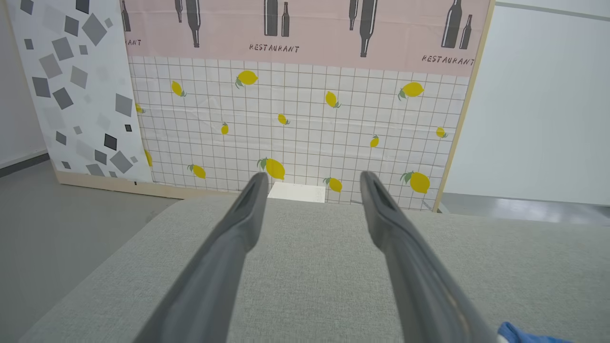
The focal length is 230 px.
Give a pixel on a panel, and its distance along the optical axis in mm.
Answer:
[295, 124], 899 mm

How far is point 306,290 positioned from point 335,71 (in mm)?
727

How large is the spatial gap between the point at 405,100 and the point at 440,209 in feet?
1.674

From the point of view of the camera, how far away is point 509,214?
1123 millimetres

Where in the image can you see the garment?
(519, 333)

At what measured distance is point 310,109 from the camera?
87.0 centimetres

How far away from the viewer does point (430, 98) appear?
0.815 meters

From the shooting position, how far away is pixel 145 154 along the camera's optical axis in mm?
1029

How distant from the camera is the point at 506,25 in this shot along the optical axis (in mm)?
853

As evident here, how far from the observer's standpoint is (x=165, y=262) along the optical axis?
313 mm

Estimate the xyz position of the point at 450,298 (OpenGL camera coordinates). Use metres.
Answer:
(0.037, -0.034, -0.056)

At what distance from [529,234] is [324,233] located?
0.365 meters

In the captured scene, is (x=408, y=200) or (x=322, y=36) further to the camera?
(x=408, y=200)

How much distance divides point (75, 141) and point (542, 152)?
2164mm

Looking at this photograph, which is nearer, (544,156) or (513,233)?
(513,233)

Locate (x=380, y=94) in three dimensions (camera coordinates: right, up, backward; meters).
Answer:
(0.274, 0.245, -0.827)

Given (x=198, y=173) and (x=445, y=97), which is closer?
(x=445, y=97)

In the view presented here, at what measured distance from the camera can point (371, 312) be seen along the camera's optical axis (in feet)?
0.802

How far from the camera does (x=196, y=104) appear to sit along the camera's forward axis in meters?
0.910
